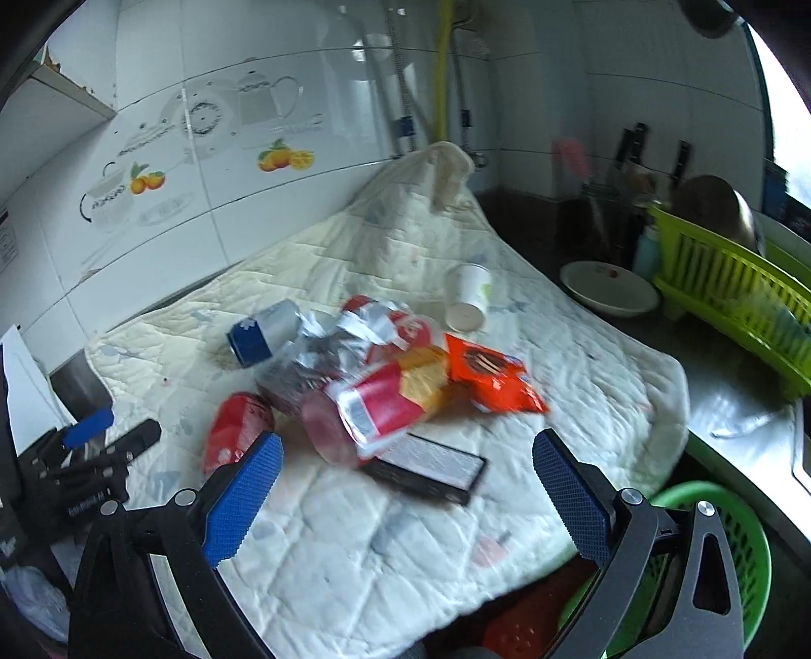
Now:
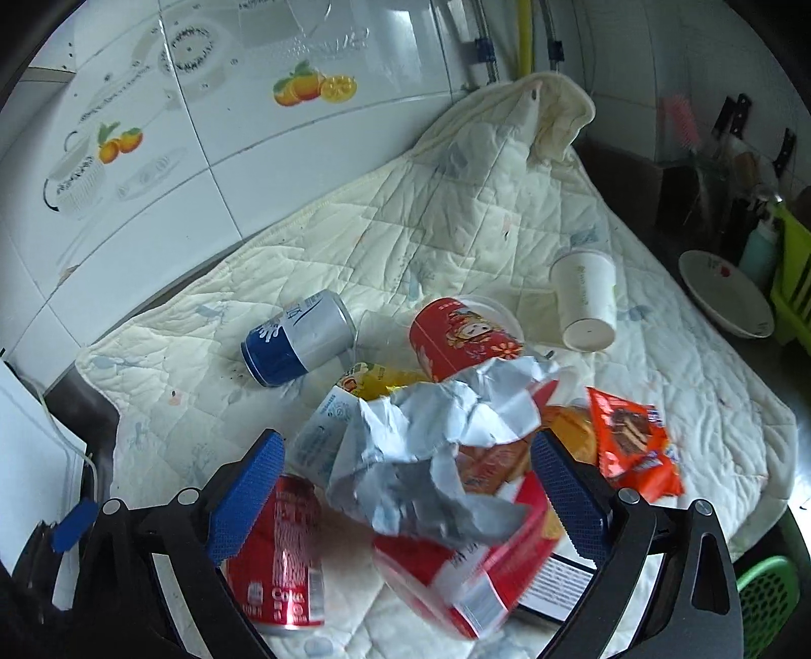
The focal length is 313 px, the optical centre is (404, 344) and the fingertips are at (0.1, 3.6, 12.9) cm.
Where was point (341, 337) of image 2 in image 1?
[296, 327]
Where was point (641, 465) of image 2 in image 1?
[492, 381]
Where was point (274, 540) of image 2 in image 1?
[242, 423]
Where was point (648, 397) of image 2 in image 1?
[516, 356]
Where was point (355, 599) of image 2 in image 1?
[294, 487]
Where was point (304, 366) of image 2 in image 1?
[270, 350]
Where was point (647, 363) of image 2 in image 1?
[518, 336]
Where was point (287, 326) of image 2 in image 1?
[260, 319]
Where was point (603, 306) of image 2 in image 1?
[472, 296]
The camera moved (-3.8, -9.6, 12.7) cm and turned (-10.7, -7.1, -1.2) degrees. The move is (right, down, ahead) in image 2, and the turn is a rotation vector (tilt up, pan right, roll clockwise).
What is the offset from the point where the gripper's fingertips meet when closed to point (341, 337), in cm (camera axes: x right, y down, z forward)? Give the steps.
Match in image 1: (296, 327)
Lens distortion: small
Corrected for the turn = (296, 327) rotated by (10.7, 7.1, 1.2) degrees = (337, 267)
Disparity in y = 267 − 337 = -70 px
Pixels from centre = 267 − 344 = -77 px
Depth = (focal length × move down − pixels from centre × move ahead) ÷ disparity = (313 × (-9.6) − (-77) × 12.7) ÷ (-70) = (-3004.8 − (-977.9)) ÷ (-70) = -2026.9 ÷ (-70) = 29.0 cm
Right of the camera = (x − centre x) × depth ÷ focal length = (341 − 404) × 29.0 ÷ 313 = -5.8 cm
Down from the camera = (y − centre y) × depth ÷ focal length = (337 − 344) × 29.0 ÷ 313 = -0.6 cm
Offset = (right, down, depth) − fingertips = (-5.8, -0.6, 29.0) − (0.1, 3.6, 12.9) = (-5.9, -4.2, 16.1) cm
Between the fingers? no
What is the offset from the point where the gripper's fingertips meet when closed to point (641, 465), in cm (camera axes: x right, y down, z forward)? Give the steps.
Match in image 1: (492, 381)
Lens distortion: too large to triangulate
Depth ≈ 14.1 cm
Right of the camera ≈ 14.7 cm
Down from the camera ≈ 7.4 cm
Offset = (right, down, depth) − fingertips = (14.7, 7.4, 14.1) − (0.1, 3.6, 12.9) = (14.6, 3.8, 1.2) cm
Between the fingers? no
